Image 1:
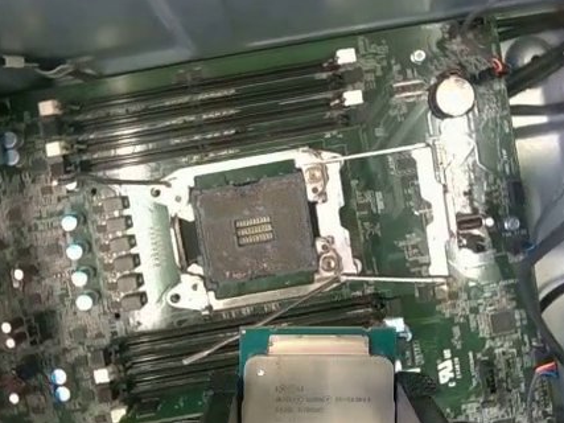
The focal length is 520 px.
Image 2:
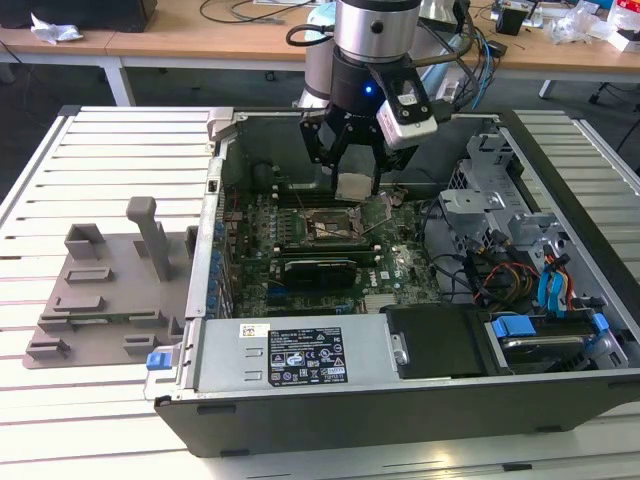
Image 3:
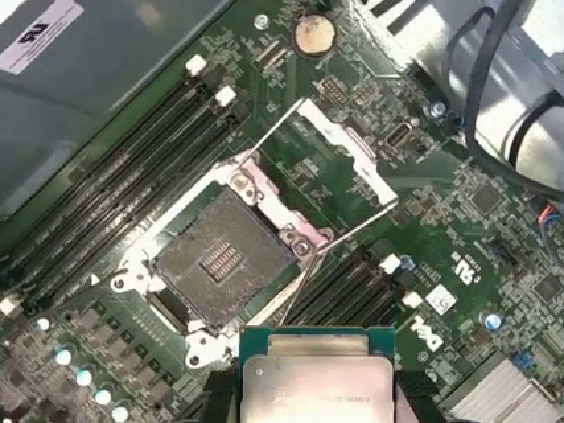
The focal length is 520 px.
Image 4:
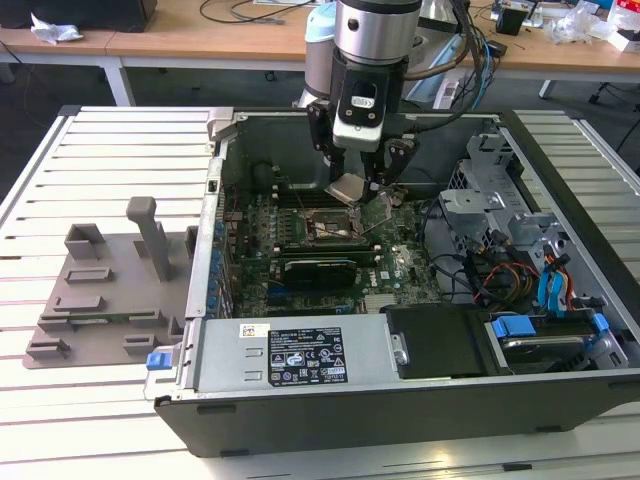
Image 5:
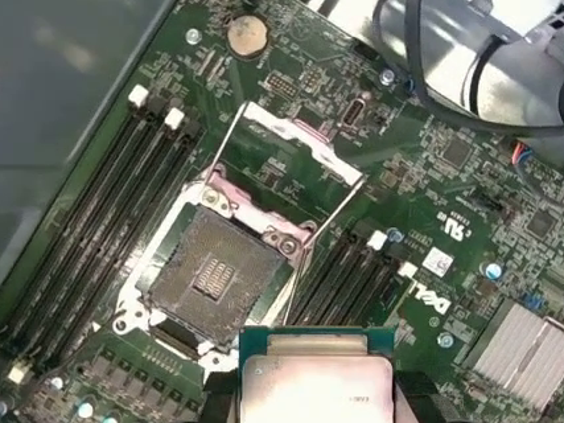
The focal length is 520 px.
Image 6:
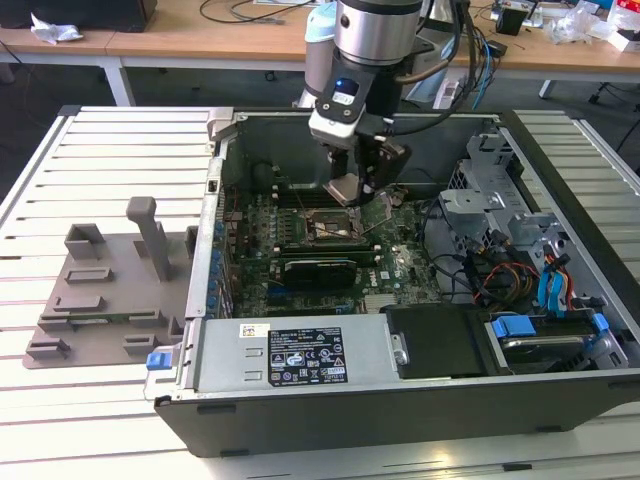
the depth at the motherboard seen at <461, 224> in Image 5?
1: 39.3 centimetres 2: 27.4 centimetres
2
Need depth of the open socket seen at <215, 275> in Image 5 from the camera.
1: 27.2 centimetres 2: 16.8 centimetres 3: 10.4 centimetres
1
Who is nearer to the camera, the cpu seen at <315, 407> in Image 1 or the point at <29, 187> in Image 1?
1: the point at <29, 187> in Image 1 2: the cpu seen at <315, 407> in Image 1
2
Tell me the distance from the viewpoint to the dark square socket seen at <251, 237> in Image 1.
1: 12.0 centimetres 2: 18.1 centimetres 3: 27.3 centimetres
3
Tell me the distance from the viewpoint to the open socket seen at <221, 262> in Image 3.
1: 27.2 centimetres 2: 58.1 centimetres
1
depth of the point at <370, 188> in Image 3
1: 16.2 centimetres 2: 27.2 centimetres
2
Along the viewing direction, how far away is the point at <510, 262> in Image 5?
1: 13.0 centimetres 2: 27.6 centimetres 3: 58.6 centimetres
2
